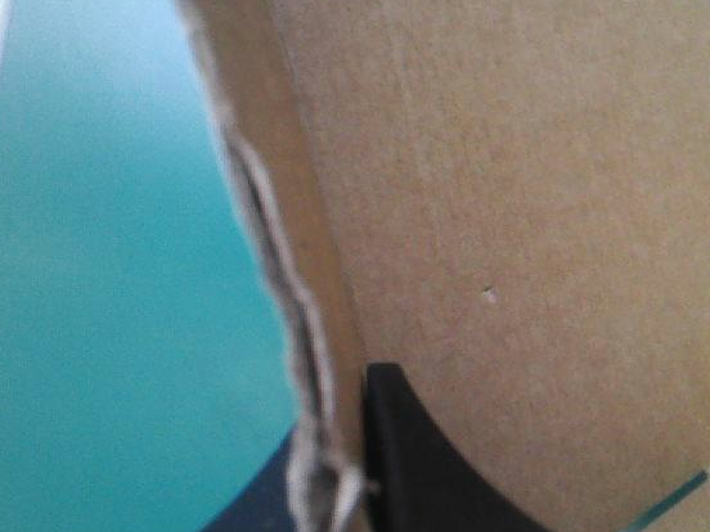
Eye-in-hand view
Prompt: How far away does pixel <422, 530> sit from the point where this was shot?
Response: 2.7 in

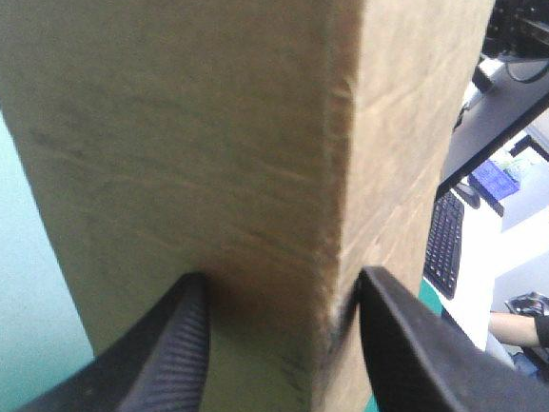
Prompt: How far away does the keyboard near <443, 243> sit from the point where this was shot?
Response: 38.0 in

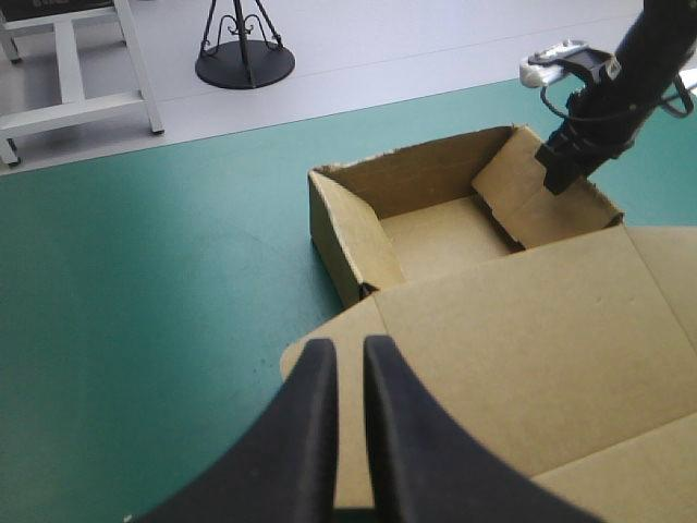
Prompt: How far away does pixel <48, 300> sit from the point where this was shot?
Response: 23.3 in

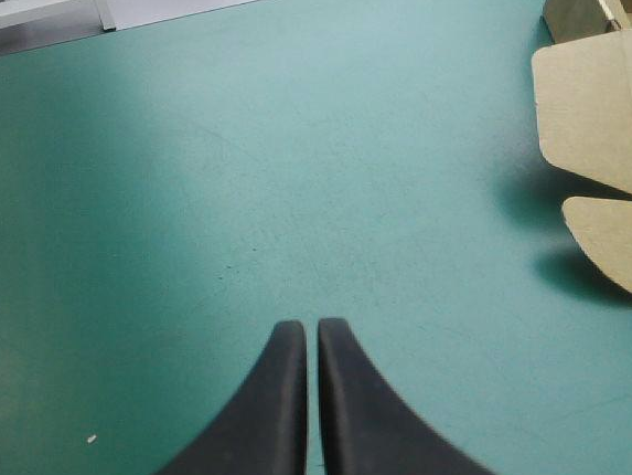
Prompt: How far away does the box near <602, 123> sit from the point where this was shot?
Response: 20.6 in

